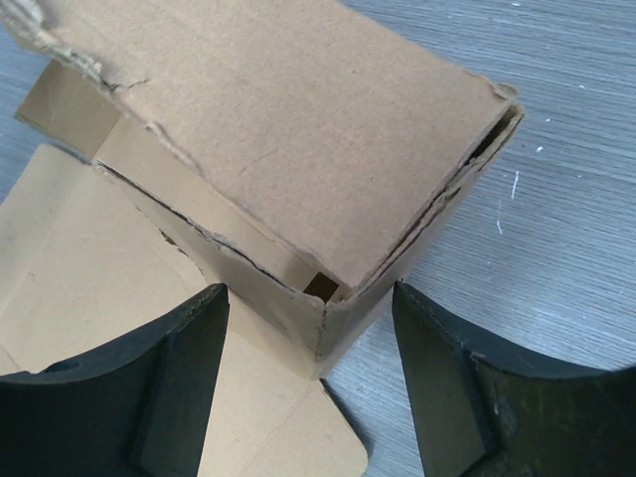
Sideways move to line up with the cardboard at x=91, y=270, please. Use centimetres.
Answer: Estimate: 17.9 cm to the left.
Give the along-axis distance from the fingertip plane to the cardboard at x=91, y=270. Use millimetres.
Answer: Roughly 105 mm.
